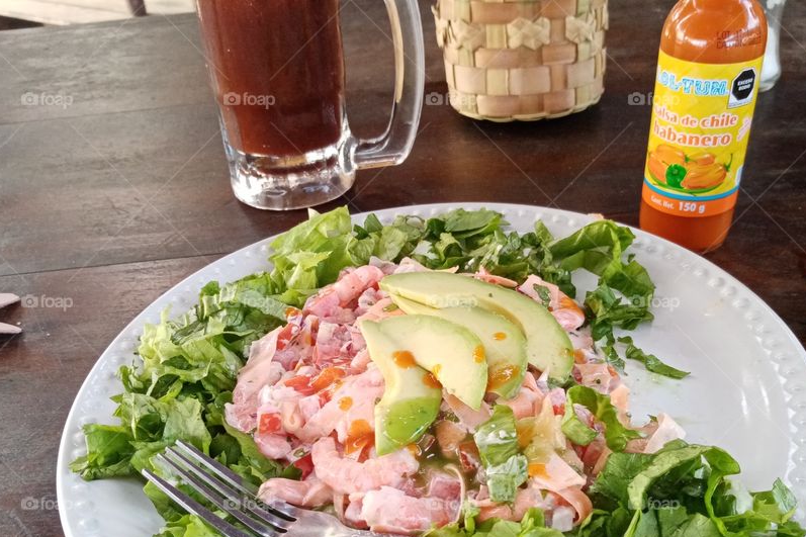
farther one between the sliced avocado at (495, 299) and the stainless steel fork	sliced avocado
the pink shrimp piece at (361, 471) range from camera (centimeters)	37.9
dist the sliced avocado at (495, 299) to the pink shrimp piece at (361, 471) (centimeters)	8.3
